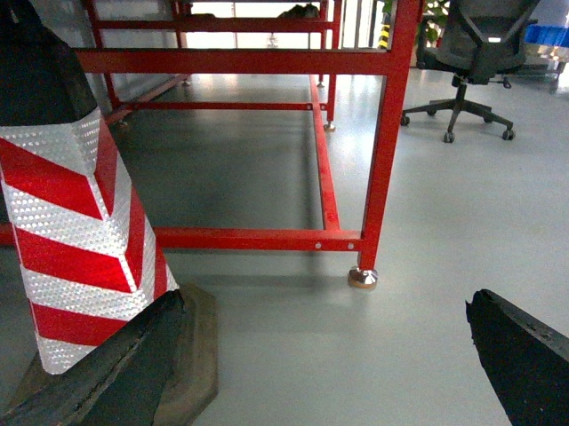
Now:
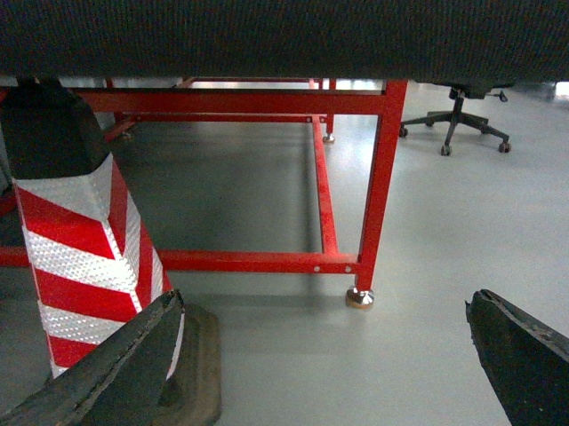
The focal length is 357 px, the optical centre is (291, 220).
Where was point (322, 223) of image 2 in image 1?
[323, 201]
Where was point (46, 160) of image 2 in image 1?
[25, 104]
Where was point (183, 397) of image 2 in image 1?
[177, 374]
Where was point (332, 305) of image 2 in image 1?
[334, 285]
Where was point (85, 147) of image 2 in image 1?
[69, 94]
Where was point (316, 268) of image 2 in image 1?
[318, 245]
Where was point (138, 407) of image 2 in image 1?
on the gripper
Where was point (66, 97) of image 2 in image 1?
[46, 35]
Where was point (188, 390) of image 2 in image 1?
[182, 367]
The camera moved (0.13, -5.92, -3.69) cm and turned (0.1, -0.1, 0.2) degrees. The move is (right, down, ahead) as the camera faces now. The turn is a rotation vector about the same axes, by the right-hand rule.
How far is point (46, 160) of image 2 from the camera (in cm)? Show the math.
In image 1: (25, 104)
Lens distortion: small
With the camera's turn undone = (25, 104) rotated by (-0.1, 0.1, -0.2) degrees = (26, 106)
Parallax in y = 106 - 160 = -54 px
Pixels from centre = 106 - 220 = -114 px
Depth = (focal length · move down - pixels from centre · move ahead) / parallax = (357 · (-5.92) - (-114) · (-3.69)) / (-54) = (-2113.44 - 420.66) / (-54) = -2534.1 / (-54) = 46.9 cm
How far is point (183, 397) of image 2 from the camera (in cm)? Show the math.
In image 1: (177, 374)
Lens distortion: small
With the camera's turn undone = (177, 374) rotated by (-0.1, 0.1, -0.2) degrees = (178, 375)
Parallax in y = 375 - 397 = -22 px
Pixels from centre = 375 - 220 = 155 px
Depth = (focal length · move down - pixels from centre · move ahead) / parallax = (357 · (-5.92) - 155 · (-3.69)) / (-22) = (-2113.44 - (-571.95)) / (-22) = -1541.49 / (-22) = 70.1 cm
